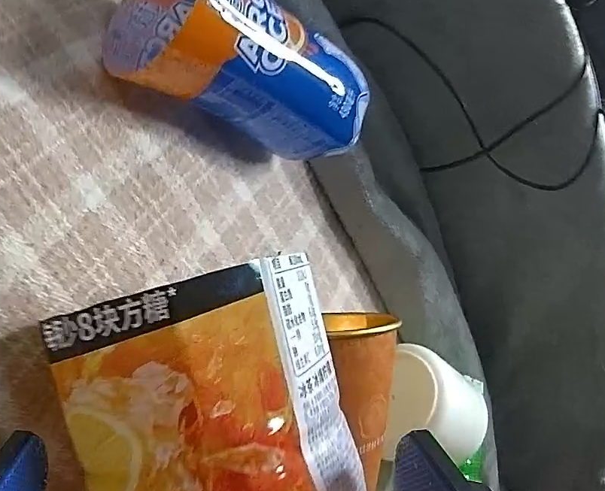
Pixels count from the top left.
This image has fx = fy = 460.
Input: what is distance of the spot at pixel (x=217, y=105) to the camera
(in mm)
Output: It's 183 mm away.
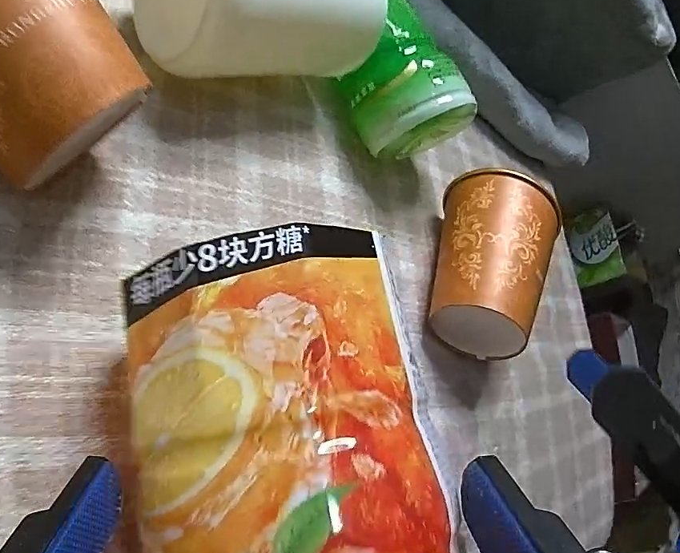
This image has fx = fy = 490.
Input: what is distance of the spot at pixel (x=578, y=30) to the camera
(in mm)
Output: It's 366 mm away.
